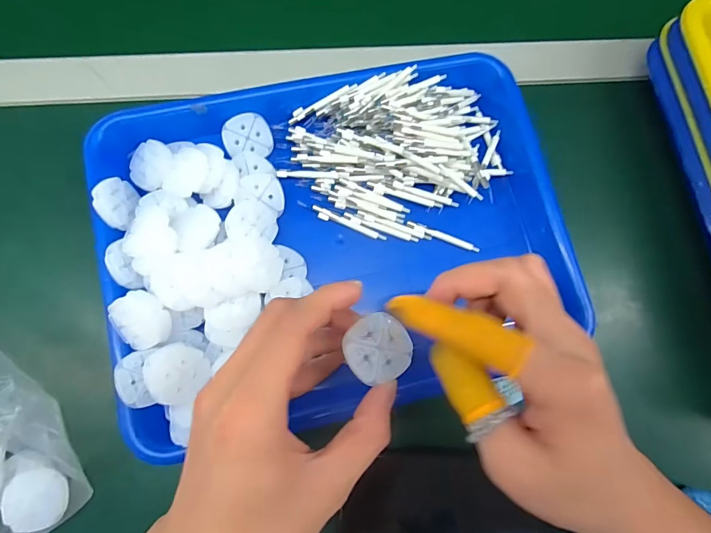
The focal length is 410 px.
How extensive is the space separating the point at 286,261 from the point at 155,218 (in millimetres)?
92

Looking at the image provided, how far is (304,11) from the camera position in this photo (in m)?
0.790

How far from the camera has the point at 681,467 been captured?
0.319 m

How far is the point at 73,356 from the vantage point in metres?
0.299

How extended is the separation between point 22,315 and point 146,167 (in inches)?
5.25

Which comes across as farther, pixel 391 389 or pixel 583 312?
pixel 583 312

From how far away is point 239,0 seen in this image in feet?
2.451

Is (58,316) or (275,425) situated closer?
(275,425)

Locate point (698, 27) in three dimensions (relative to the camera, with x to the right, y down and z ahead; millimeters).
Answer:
(257, -179, 304)

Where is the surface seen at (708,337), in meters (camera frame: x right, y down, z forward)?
(0.284, 0.057, 0.326)

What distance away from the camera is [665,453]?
321 millimetres

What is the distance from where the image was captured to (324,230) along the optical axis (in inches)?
12.15

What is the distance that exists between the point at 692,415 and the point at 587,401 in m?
0.243

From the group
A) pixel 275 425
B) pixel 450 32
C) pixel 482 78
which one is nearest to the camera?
pixel 275 425

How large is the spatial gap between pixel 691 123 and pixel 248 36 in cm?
74.6

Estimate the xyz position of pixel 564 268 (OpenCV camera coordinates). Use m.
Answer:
(0.156, 0.002, 0.302)

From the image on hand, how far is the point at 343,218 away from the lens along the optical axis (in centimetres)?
31.1

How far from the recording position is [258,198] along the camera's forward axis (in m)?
0.296

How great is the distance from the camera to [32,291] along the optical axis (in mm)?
292

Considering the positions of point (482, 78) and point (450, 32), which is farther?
point (450, 32)

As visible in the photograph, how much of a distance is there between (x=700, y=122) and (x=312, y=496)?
376 mm

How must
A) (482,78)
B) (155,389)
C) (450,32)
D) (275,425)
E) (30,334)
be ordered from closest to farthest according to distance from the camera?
(275,425) < (155,389) < (30,334) < (482,78) < (450,32)

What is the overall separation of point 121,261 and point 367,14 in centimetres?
75.2
